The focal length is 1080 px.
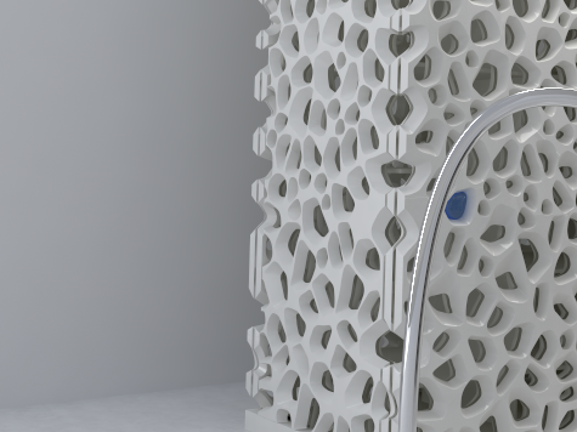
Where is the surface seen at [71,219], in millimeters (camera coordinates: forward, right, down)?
(6126, -1217, 13)

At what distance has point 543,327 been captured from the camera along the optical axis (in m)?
5.00

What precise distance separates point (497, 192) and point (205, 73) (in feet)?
7.74

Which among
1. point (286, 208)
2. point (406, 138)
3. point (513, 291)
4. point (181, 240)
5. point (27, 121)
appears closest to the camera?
point (406, 138)

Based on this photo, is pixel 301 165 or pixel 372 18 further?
pixel 301 165

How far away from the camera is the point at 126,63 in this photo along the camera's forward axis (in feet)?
20.5

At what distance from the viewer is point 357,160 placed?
4.79m

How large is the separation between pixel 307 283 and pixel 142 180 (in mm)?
1567

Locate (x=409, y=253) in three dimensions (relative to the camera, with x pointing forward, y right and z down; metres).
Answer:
(4.55, 0.51, 0.16)

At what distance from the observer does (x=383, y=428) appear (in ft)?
15.3

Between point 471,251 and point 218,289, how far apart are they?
228cm

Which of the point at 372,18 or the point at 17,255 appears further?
the point at 17,255

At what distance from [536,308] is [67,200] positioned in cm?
266

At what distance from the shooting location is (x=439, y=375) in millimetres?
5088

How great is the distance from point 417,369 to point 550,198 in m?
1.79

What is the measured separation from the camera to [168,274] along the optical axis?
255 inches

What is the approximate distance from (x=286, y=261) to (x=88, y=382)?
162 cm

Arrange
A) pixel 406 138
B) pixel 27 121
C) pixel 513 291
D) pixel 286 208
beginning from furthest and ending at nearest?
1. pixel 27 121
2. pixel 286 208
3. pixel 513 291
4. pixel 406 138

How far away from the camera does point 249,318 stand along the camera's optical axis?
268 inches

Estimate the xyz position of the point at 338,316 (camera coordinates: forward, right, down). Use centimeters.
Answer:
(493, 23, 45)

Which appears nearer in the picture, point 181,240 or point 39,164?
point 39,164

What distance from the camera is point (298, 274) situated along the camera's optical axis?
5.25 metres

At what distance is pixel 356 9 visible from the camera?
482 cm
